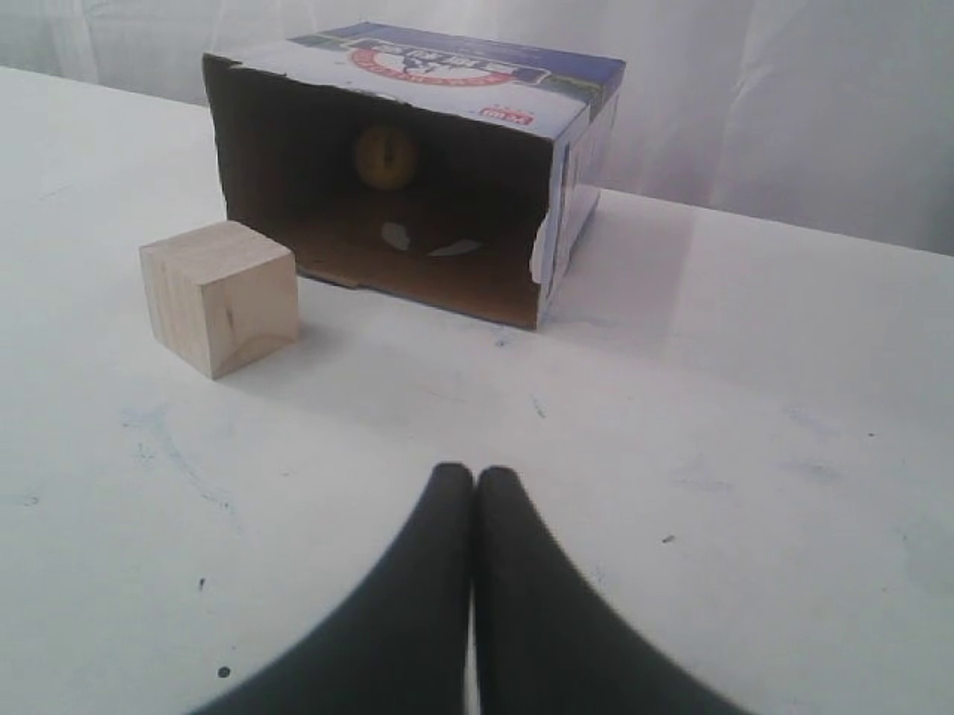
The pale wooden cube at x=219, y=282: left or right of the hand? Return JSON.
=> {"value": "left"}
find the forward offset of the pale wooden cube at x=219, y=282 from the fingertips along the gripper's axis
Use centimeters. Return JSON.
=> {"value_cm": 27.6}
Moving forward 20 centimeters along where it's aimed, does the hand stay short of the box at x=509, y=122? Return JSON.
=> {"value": true}
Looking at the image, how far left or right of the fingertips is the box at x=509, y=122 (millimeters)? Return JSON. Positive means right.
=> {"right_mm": 24}
